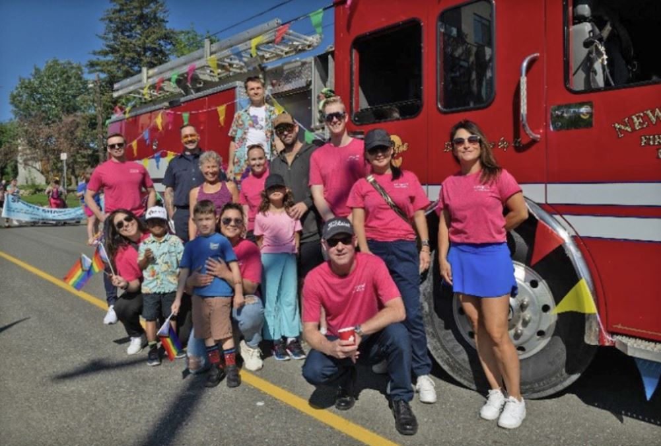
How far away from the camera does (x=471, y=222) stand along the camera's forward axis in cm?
312

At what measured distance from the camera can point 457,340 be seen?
3.67 metres

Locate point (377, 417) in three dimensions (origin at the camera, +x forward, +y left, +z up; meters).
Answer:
(3.26, -0.28, -1.16)

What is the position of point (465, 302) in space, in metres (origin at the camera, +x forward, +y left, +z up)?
(3.26, -0.81, -0.48)

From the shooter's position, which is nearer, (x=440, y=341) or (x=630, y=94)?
(x=630, y=94)

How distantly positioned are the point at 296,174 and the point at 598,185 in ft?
7.50

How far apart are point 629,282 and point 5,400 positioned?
390cm

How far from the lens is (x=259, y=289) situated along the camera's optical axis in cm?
443

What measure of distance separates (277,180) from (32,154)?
2273 inches

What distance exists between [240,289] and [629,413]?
8.62 feet

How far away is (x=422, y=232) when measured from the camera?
355 centimetres

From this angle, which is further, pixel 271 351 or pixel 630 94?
pixel 271 351

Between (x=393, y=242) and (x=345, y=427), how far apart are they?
45.6 inches

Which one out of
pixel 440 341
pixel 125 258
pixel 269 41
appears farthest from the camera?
pixel 269 41

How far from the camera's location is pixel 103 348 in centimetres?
465

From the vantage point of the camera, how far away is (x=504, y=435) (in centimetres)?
298

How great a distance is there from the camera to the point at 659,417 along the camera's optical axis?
10.5 ft

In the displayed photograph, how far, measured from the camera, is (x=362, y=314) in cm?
326

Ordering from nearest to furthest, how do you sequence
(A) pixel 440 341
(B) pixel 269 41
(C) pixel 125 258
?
(A) pixel 440 341
(C) pixel 125 258
(B) pixel 269 41

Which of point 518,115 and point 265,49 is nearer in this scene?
point 518,115

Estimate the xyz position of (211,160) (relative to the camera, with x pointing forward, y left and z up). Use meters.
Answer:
(4.67, 1.02, 0.53)

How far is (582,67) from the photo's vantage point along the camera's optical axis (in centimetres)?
317

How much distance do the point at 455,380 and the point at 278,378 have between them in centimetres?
125
